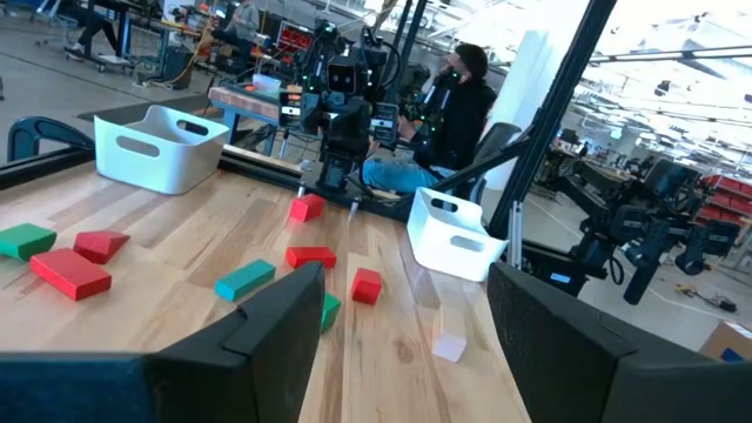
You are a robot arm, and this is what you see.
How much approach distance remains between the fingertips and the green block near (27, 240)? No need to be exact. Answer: The green block near (27, 240) is 21 cm ahead.
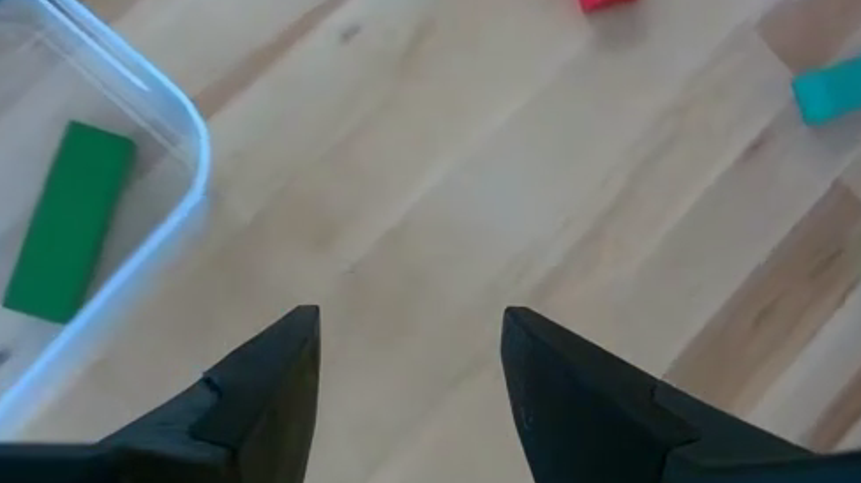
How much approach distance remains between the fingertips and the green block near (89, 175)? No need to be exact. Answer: The green block near (89, 175) is 12 cm ahead.
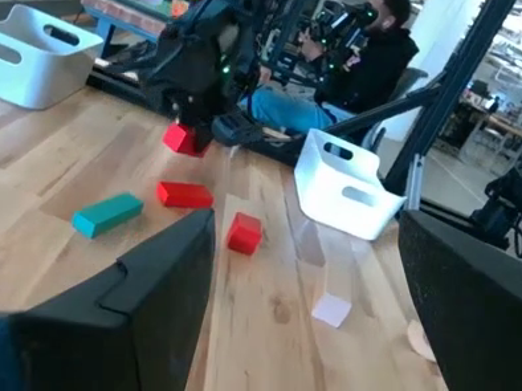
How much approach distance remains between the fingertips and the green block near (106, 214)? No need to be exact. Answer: The green block near (106, 214) is 26 cm ahead.
